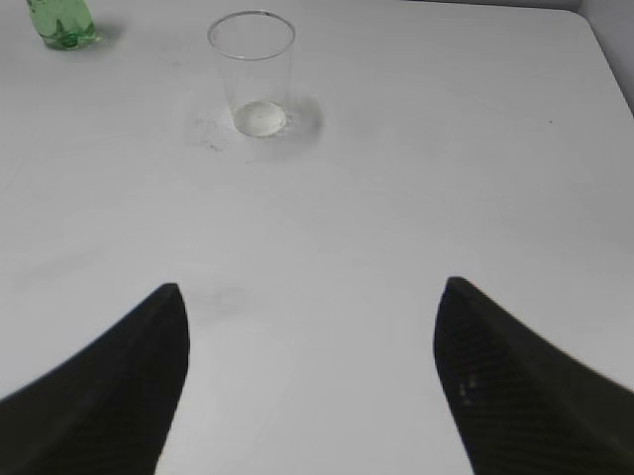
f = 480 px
### Determine how far the end effector tips are from the cup at (251, 72). [cm] Format: JSON
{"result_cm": 33.1}

